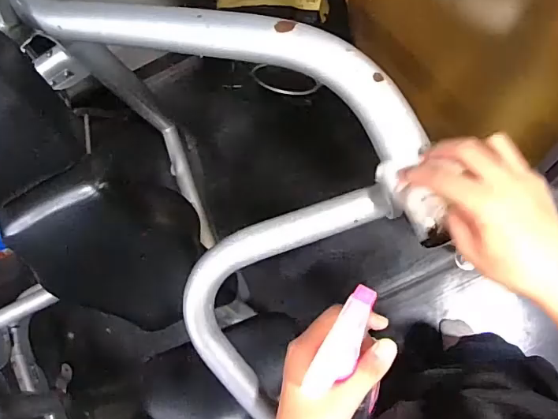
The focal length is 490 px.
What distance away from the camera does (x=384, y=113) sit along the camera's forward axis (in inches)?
16.90

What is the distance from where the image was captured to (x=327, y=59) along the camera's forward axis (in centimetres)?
44.4

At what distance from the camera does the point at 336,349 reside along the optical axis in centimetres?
33.3

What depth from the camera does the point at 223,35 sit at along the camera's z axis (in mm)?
474

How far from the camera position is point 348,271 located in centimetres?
140.1

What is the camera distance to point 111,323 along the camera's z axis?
5.221 ft

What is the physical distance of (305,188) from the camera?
64.79 inches

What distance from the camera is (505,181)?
32.6 centimetres

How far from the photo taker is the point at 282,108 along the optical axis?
1.610m
